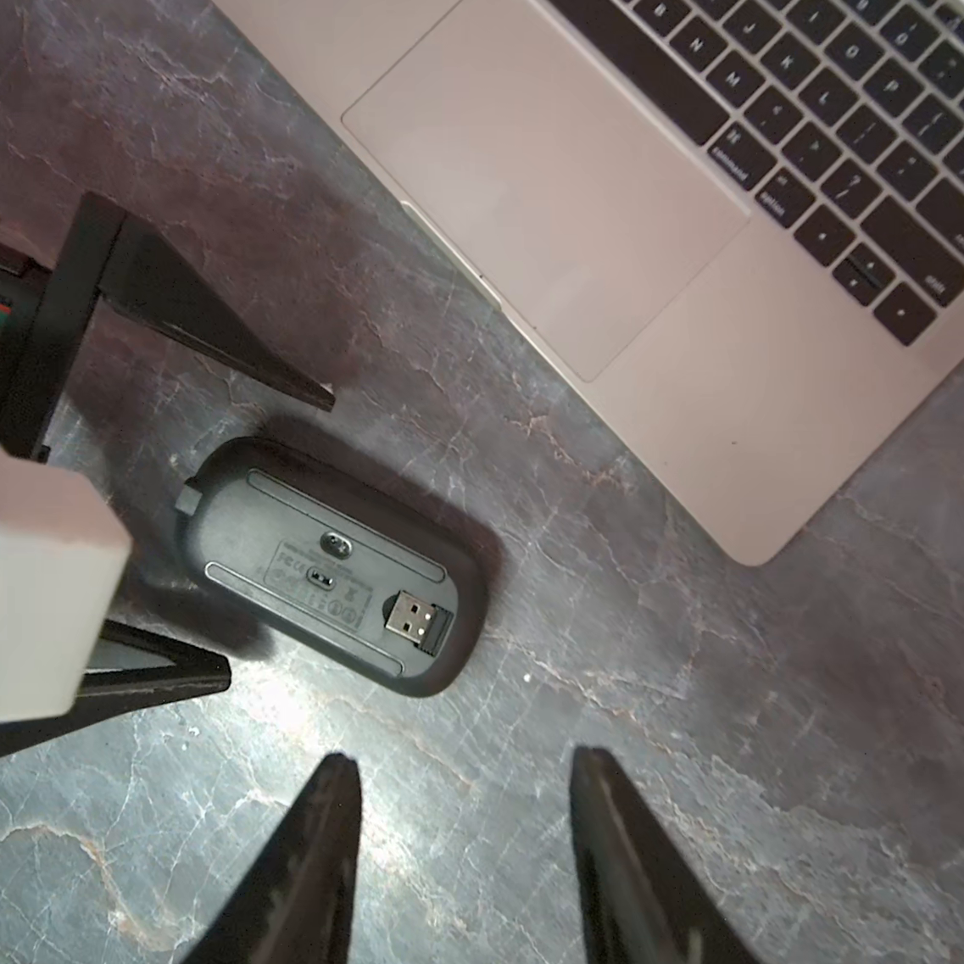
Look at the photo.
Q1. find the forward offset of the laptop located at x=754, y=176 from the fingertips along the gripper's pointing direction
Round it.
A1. 7 inches

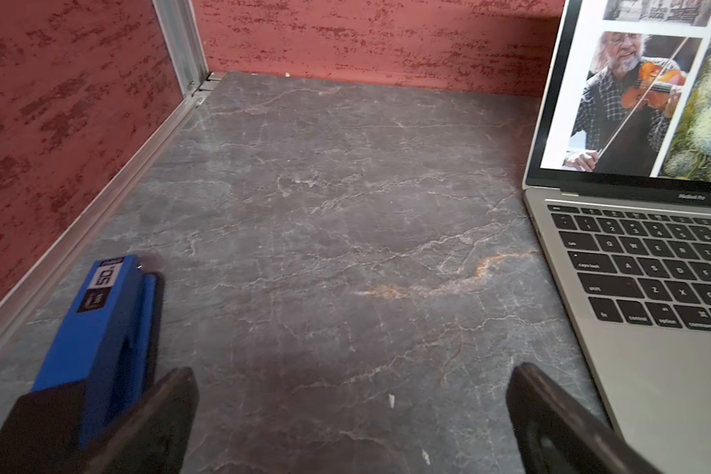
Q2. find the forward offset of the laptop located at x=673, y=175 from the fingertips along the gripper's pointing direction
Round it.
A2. 8 inches

